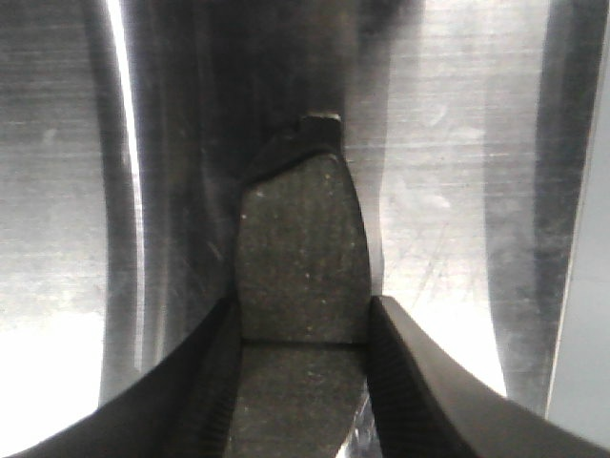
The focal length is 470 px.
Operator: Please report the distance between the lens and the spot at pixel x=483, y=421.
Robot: approximately 68 mm
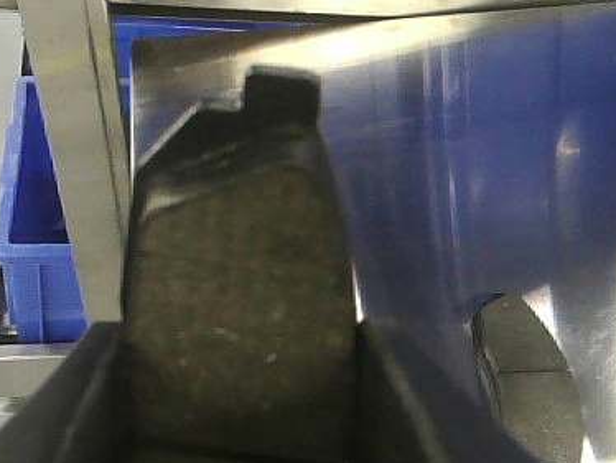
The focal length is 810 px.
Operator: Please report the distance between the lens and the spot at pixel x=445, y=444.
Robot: approximately 85 mm
